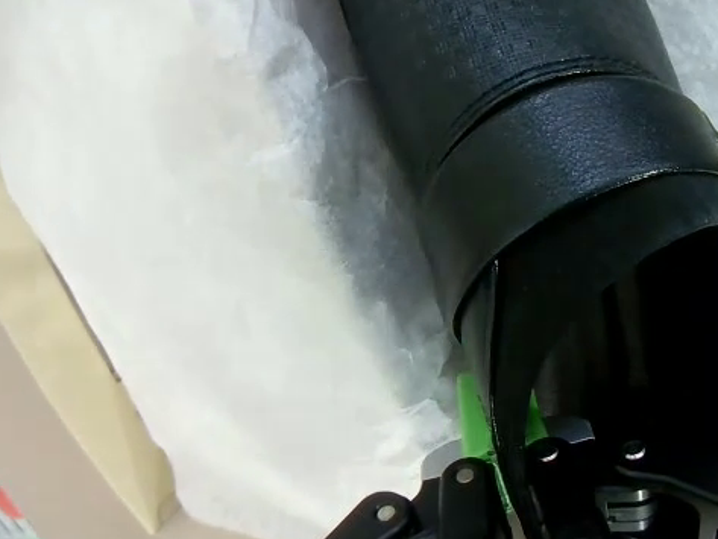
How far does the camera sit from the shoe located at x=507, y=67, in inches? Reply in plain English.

Depth: 3.7 inches.

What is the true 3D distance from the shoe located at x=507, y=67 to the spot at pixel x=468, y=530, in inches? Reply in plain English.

Around 3.3 inches.

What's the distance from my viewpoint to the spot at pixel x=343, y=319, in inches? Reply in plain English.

Around 6.1 inches.

